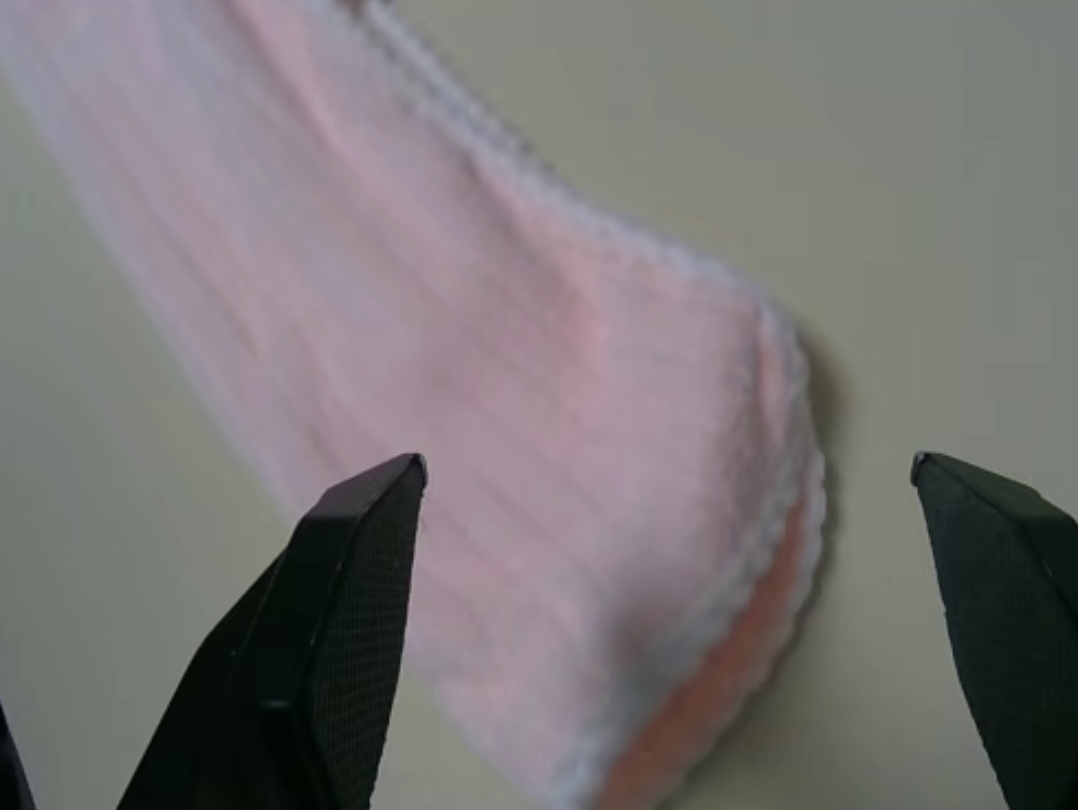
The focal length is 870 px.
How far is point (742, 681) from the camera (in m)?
0.214
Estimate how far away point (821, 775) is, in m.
0.210
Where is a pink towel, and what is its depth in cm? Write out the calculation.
Position in the image: (372, 280)
Opposite edges: (216, 417), (537, 163)
Apparent size = √((537 − 216)² + (417 − 163)²) = 409 px
True size ≈ 13.2 cm
Distance from the camera = focal length × true size / apparent size = 870 × 13.2 / 409 = 28.1 cm
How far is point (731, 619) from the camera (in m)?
0.212
